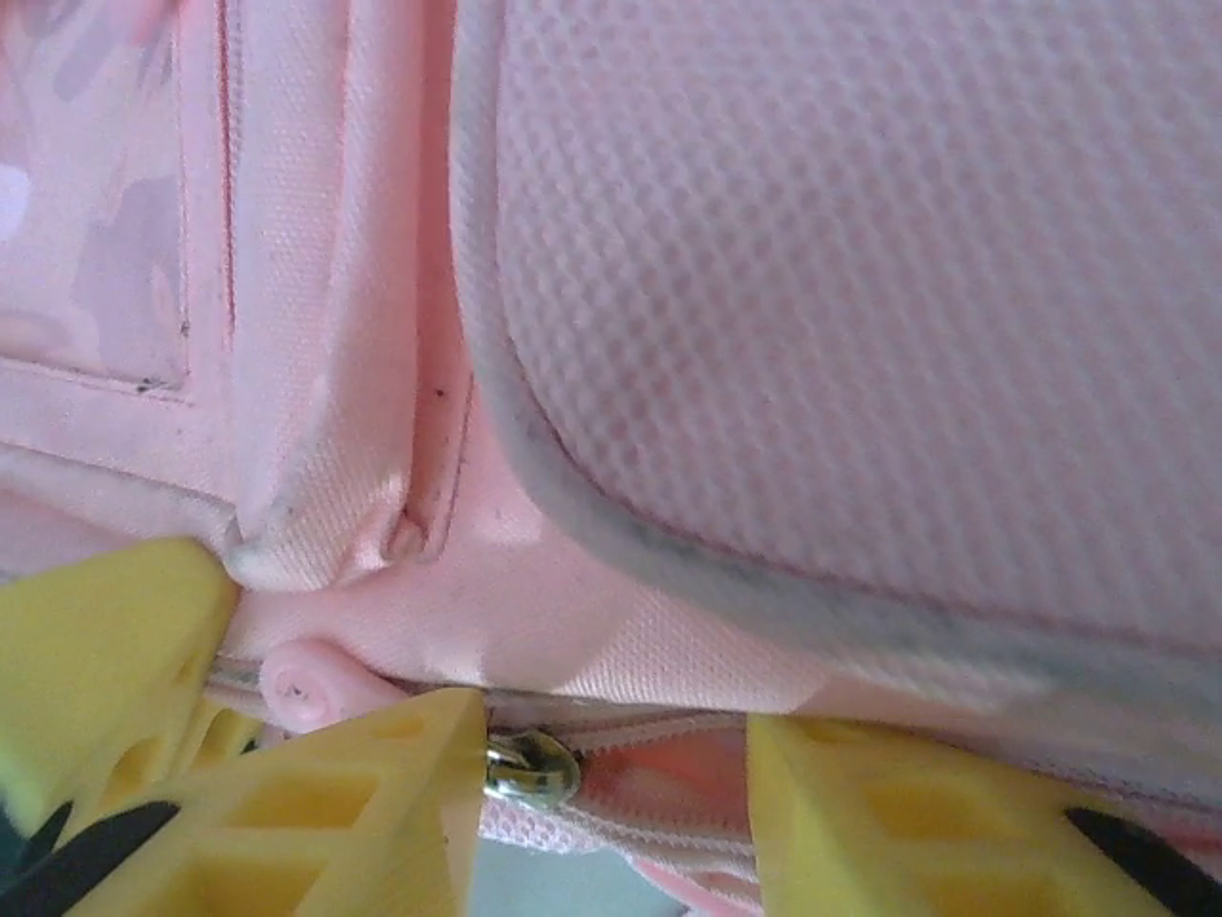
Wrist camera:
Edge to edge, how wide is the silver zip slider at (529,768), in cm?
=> 1.1
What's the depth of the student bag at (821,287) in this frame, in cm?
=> 6.4
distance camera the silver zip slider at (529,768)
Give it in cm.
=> 9.1
